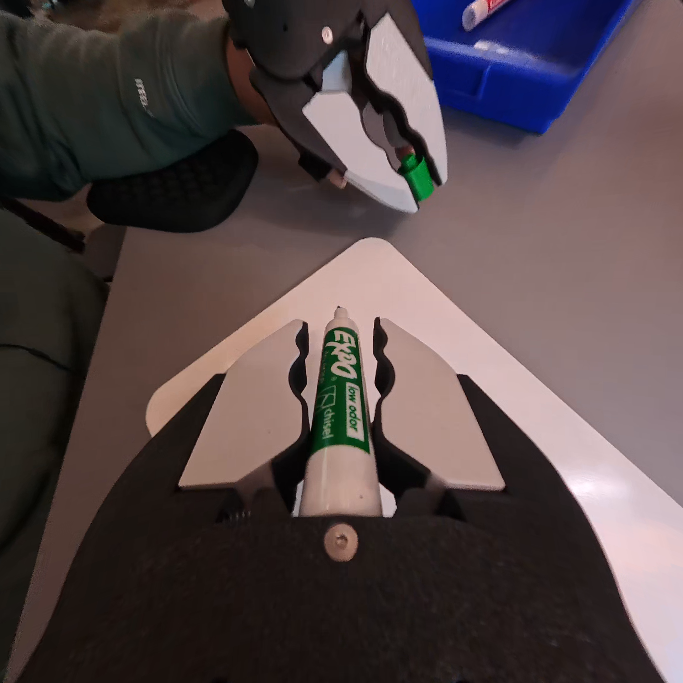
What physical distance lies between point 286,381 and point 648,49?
442 mm

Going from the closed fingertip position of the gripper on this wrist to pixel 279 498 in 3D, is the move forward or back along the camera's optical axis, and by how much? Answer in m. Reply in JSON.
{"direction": "back", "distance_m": 0.085}

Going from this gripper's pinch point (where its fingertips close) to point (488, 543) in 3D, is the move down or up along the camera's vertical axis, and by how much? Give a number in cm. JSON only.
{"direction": "down", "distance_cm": 4.3}

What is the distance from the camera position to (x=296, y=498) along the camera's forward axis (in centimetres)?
17.9

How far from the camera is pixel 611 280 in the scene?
19.5cm

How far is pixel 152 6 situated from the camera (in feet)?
7.156

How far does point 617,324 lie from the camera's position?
0.185 m

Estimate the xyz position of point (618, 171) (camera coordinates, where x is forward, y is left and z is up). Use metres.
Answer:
(0.223, -0.215, 0.132)

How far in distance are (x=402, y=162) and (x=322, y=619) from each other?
21.6 centimetres

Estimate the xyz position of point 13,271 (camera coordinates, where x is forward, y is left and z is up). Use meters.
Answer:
(0.233, 0.266, 0.057)

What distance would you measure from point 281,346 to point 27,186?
38.7 centimetres

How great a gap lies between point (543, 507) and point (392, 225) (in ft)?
0.733

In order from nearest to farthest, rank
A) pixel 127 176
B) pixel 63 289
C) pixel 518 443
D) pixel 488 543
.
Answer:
1. pixel 488 543
2. pixel 518 443
3. pixel 63 289
4. pixel 127 176

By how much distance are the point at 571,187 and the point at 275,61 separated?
22.9 centimetres

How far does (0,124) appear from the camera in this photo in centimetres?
24.9

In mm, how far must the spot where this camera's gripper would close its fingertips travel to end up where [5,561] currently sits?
273

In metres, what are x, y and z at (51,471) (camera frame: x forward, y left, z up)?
(0.215, 0.217, -0.098)

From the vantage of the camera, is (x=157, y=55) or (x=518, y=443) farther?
(x=157, y=55)

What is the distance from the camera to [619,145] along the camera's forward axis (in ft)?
0.758

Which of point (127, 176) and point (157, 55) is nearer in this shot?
point (157, 55)

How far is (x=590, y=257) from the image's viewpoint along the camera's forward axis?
20.3 cm

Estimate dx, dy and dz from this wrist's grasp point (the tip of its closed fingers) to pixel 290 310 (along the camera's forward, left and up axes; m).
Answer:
(0.081, 0.040, 0.016)

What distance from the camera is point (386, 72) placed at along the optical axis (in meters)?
0.166

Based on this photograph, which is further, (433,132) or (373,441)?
(433,132)

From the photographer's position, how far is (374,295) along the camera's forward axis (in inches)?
8.62

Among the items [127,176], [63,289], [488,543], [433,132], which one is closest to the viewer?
[488,543]

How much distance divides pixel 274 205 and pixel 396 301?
0.503 ft
